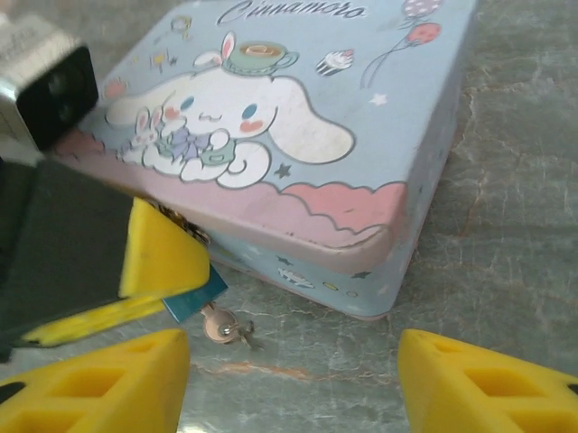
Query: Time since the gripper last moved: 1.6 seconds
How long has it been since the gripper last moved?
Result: It has been 1.6 seconds since the gripper last moved.
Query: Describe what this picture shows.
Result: A pale blue and pink box decorated with a white long-eared cartoon character sits on a grey-green veined surface, with yellow gripper fingers at the bottom edge and a black and yellow object on the left.
Query: Is the point at (175,214) nearer to the camera than the point at (280,334), or the other way round? Format: JSON
Result: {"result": "point at (175,214)"}
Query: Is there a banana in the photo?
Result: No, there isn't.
Query: Depth estimate for the point at (198,301), please. Use mm. Format: JSON
Result: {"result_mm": 141}
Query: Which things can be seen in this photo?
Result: A decorated cartoon box, yellow gripper fingers, a black and yellow object, a silver and black device, a small metal item and a veined stone-like surface.
Query: Given the tin box at (299,117) and the point at (74,115), return the one closer to the camera. Format: JSON
Result: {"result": "tin box at (299,117)"}
